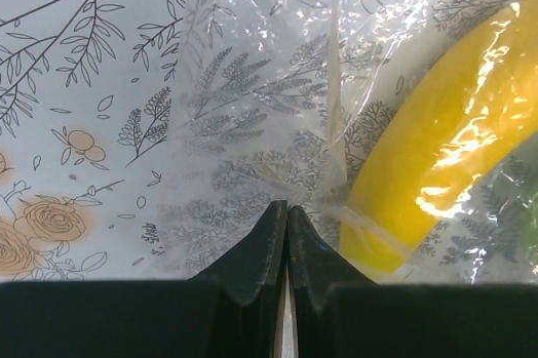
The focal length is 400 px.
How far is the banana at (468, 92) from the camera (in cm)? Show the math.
Actual span ≈ 3.6 cm
Edges: (441, 58), (514, 148)
Apparent span = √((514 - 441)² + (148 - 58)²) = 116 px
Depth = focal length · actual span / apparent span = 400 · 3.6 / 116 = 12.4 cm
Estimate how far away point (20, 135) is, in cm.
15.9
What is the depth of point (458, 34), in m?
0.138
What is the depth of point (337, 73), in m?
0.146
